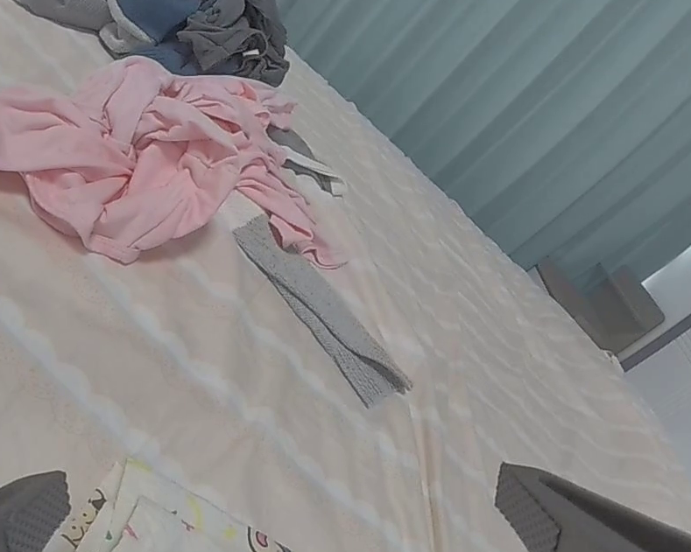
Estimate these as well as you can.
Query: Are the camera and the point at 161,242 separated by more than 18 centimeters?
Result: Yes
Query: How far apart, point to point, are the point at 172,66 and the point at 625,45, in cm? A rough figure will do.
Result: 143 centimeters
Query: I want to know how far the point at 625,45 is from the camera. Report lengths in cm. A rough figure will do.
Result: 124 centimeters
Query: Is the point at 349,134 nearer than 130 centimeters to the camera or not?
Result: Yes
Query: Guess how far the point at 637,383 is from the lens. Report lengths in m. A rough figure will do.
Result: 1.38 meters
